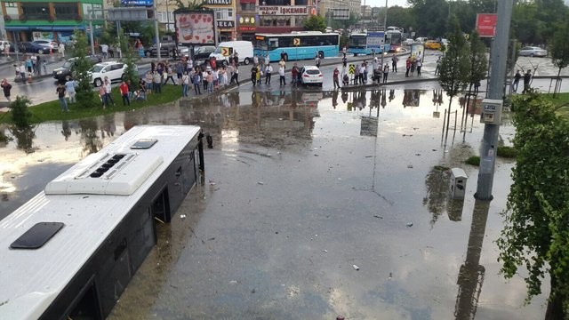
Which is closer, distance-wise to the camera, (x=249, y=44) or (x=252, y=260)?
(x=252, y=260)

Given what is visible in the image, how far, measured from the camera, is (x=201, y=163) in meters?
15.0

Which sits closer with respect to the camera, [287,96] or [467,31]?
[287,96]

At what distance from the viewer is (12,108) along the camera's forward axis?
2058 cm

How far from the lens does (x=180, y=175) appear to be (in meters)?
12.2

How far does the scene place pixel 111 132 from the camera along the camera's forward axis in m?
20.5

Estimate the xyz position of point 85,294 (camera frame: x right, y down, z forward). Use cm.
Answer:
(-267, 181, 652)

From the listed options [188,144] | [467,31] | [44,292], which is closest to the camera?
[44,292]

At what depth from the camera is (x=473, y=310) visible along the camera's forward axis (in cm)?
846

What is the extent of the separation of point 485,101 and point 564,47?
18865 millimetres

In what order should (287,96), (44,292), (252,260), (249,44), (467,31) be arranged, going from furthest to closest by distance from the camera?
(467,31), (249,44), (287,96), (252,260), (44,292)

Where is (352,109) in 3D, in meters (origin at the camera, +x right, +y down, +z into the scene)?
(3.54, -2.62, 25.23)

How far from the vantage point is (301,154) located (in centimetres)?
1717

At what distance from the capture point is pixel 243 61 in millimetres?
44625

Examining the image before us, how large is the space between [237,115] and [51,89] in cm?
1554

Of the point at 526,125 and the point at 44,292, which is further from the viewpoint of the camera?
the point at 526,125

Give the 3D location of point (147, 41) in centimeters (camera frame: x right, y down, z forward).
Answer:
(-1546, -1336, 5453)

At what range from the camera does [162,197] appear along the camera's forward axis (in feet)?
36.1

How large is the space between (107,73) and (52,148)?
49.4ft

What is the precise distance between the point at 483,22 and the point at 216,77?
21077 millimetres

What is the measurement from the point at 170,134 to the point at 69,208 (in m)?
5.45

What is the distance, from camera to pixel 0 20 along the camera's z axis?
201ft

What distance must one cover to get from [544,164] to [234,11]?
63258 millimetres
